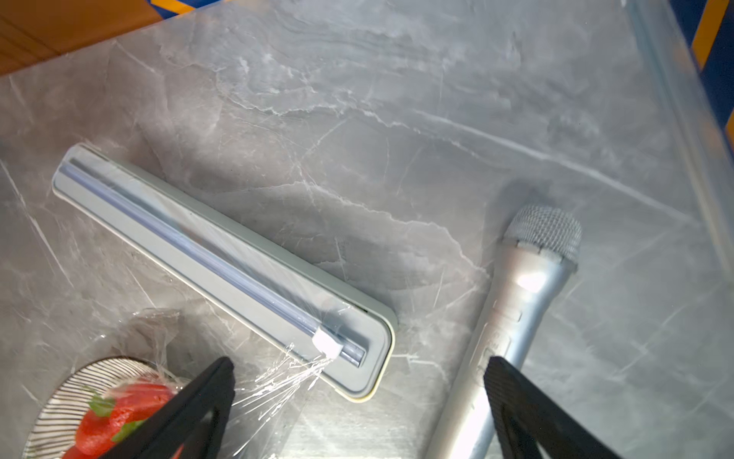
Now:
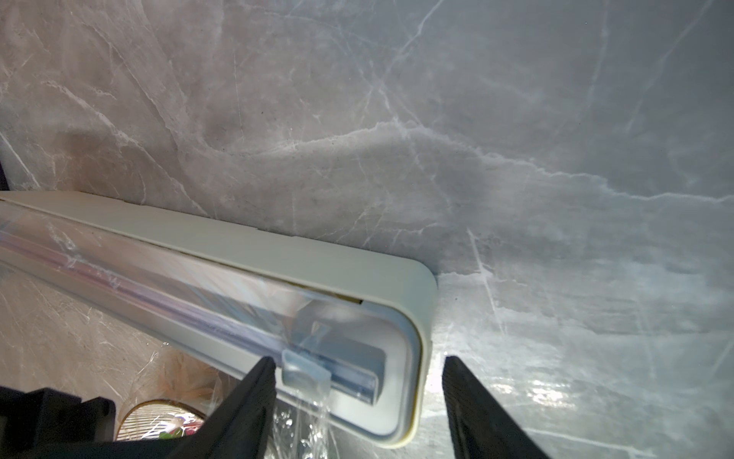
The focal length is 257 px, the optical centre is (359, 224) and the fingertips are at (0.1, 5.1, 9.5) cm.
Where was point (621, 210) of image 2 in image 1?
[397, 228]
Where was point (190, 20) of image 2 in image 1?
[197, 116]
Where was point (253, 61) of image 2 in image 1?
[231, 143]
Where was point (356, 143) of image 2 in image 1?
[283, 191]
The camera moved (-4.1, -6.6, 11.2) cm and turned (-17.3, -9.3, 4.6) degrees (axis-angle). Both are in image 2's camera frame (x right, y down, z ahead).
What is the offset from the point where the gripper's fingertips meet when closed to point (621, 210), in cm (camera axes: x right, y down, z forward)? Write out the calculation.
Same point in image 1: (397, 228)
Lens distortion: small
Corrected for the turn = (397, 228) rotated by (17.3, 9.3, -4.6) degrees = (441, 142)
Disparity in x = 441 - 621 = -180 px
Pixels from centre = 441 - 359 = 82 px
Depth = (focal length * move right - pixels from centre * move ahead) / disparity = (257 * (-4.1) - 82 * 11.2) / (-180) = (-1053.7 - 918.4) / (-180) = -1972.1 / (-180) = 11.0 cm
Right of the camera = (x - centre x) * depth / focal length = (621 - 359) * 11.0 / 257 = 11.2 cm
Down from the camera = (y - centre y) * depth / focal length = (210 - 224) * 11.0 / 257 = -0.6 cm
From the fingertips = (right, down, depth) - fingertips = (11.2, -0.6, 11.0) - (0.1, 5.1, 9.5) = (11.1, -5.7, 1.5) cm
Would the fingertips close on that exact spot? no
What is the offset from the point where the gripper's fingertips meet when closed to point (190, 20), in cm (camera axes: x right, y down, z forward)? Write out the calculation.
Same point in image 1: (197, 116)
Lens distortion: small, but non-square pixels can throw off triangulation
Depth by eye ≈ 18.3 cm
Right of the camera ≈ -12.1 cm
Down from the camera ≈ -13.5 cm
From the fingertips = (right, down, depth) - fingertips = (-12.1, -13.5, 18.3) - (0.1, 5.1, 9.5) = (-12.2, -18.6, 8.8) cm
Would the fingertips close on that exact spot? no
